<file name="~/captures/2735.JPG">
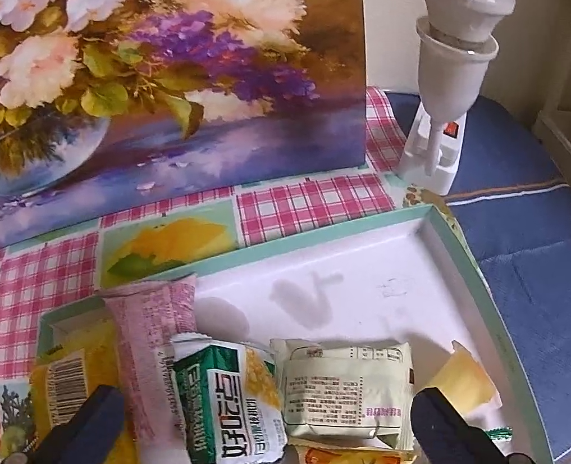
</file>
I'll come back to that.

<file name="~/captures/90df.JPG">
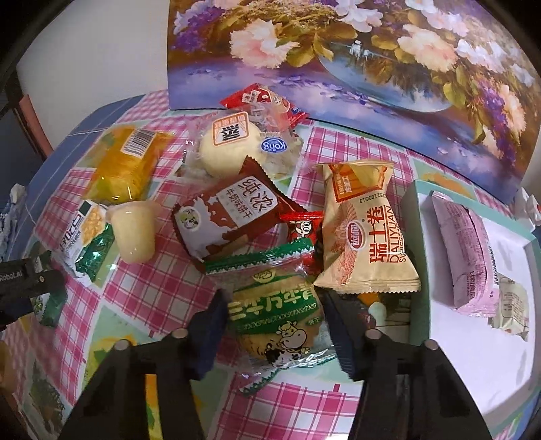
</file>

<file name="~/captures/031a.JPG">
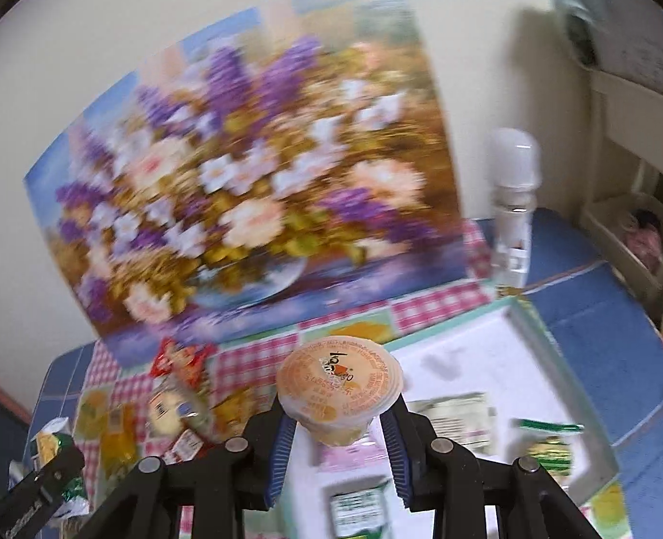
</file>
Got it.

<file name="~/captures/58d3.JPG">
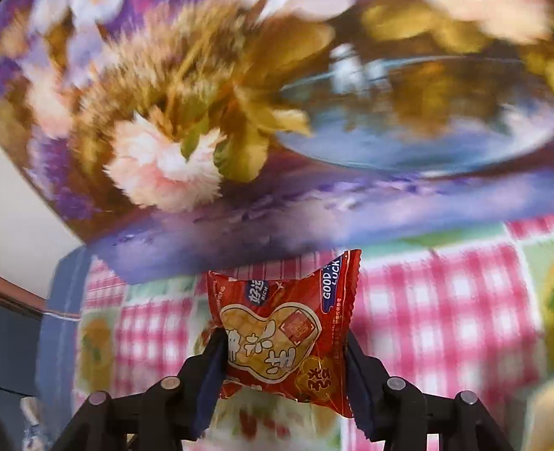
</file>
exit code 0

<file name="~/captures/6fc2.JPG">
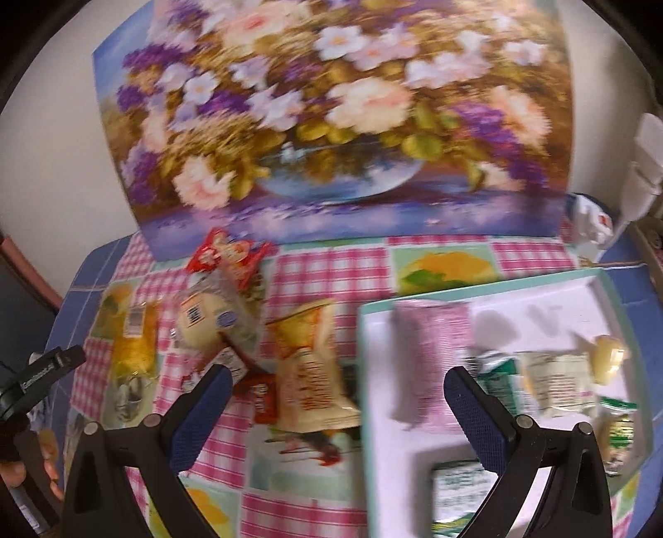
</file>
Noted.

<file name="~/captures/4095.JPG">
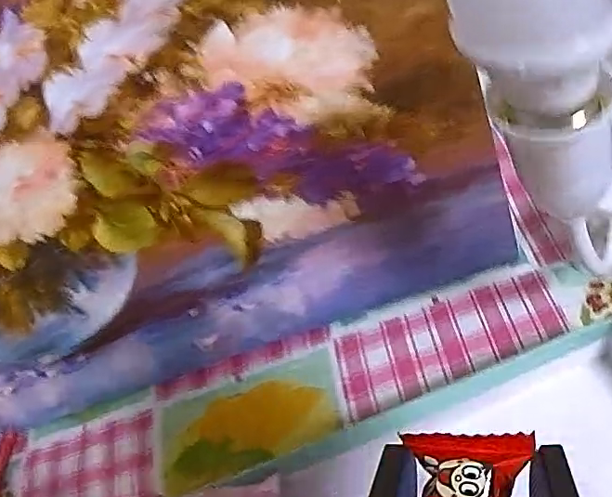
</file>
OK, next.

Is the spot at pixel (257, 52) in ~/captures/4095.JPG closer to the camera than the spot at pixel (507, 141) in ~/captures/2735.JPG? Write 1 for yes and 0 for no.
1
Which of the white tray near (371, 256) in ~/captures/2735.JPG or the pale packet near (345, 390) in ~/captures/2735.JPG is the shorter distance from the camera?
The pale packet
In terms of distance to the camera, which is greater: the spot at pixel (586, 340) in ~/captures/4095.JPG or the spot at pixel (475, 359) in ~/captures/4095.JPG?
The spot at pixel (475, 359) in ~/captures/4095.JPG
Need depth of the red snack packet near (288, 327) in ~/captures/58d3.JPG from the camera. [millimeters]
About 93 mm
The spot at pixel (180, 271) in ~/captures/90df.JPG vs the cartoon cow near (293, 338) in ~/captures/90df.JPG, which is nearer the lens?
The cartoon cow near (293, 338) in ~/captures/90df.JPG
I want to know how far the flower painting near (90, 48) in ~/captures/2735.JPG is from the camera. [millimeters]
About 190 mm
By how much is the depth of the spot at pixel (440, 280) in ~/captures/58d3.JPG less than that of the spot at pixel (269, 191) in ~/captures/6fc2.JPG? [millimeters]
126 mm
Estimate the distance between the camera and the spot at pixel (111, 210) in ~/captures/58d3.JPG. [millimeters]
About 168 mm
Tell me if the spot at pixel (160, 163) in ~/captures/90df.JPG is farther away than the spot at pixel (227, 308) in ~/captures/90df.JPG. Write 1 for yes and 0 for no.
1
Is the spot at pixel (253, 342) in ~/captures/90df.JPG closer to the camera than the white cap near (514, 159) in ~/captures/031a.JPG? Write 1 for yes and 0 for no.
1
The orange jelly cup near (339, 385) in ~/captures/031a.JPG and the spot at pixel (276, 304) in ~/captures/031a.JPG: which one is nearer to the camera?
The orange jelly cup near (339, 385) in ~/captures/031a.JPG
